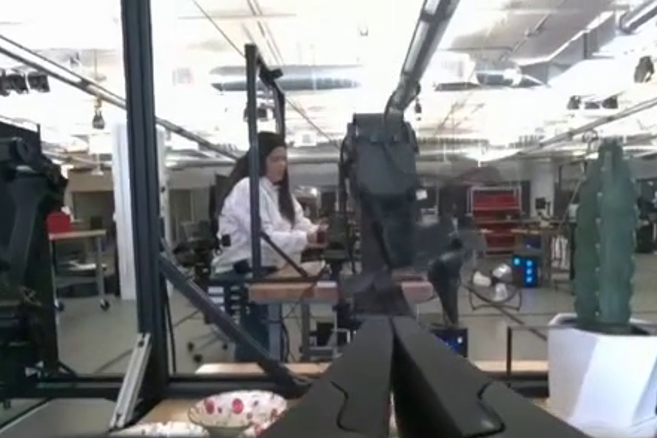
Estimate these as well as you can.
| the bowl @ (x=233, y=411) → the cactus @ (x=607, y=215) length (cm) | 51.0 |
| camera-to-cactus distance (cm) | 55.0 |
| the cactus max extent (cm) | 22.1 |
